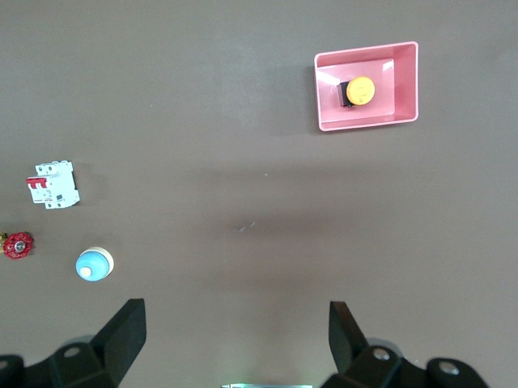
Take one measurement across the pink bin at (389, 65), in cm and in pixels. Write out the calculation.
Real size ≈ 14.8 cm
Edges: (317, 92), (416, 81)
Size in the image = sqrt((416 - 317)^2 + (92 - 81)^2) = 100 px
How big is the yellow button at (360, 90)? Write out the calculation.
Real size ≈ 3.8 cm
Edges: (360, 76), (360, 104)
Size in the image = 104 - 76 = 28 px
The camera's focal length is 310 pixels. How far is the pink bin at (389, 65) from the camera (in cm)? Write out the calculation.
Depth = focal length * real size / size in the image = 310 * 14.8 / 100 = 45.9 cm
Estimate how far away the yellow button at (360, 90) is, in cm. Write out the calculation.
Depth = focal length * real size / size in the image = 310 * 3.8 / 28 = 42.1 cm
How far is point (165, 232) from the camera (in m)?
0.59
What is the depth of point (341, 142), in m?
0.54
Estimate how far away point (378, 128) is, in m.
0.53
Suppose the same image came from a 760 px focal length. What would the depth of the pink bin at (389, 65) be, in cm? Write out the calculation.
Depth = focal length * real size / size in the image = 760 * 14.8 / 100 = 112.5 cm
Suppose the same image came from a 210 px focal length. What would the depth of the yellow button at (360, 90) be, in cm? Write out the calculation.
Depth = focal length * real size / size in the image = 210 * 3.8 / 28 = 28.5 cm
